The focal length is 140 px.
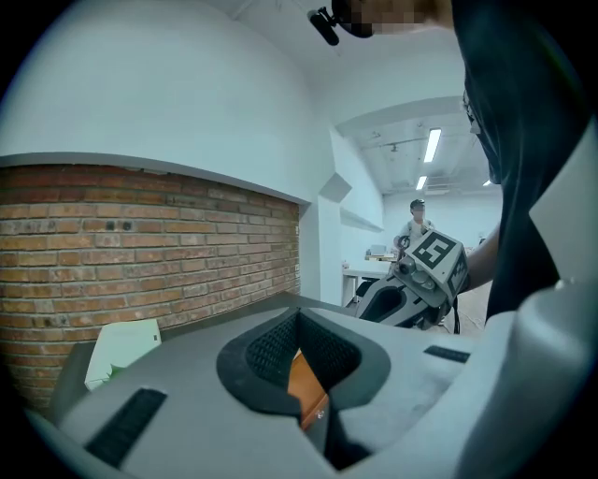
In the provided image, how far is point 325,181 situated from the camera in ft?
3.37

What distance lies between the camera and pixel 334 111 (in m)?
1.04

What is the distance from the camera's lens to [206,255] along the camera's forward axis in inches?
24.27

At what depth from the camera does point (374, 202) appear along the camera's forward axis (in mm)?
3489

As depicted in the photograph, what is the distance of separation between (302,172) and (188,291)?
103.2 centimetres

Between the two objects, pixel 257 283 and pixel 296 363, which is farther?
pixel 257 283

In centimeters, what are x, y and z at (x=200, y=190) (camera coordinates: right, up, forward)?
(-48.1, 24.2, 58.9)

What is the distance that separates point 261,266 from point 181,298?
481 millimetres

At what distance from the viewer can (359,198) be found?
2.32 metres

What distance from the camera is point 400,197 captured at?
15.259 ft

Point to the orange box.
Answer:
(304, 382)

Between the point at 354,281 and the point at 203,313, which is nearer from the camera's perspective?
the point at 203,313

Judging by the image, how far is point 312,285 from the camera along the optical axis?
1.11m

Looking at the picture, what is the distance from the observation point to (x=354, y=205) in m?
2.02

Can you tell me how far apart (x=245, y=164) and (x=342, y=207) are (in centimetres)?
125.2

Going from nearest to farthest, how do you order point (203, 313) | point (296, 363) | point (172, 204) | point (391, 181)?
point (296, 363), point (172, 204), point (203, 313), point (391, 181)

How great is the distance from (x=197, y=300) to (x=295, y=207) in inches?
37.34

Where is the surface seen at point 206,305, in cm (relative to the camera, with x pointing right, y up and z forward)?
(-45.6, -32.6, 59.4)
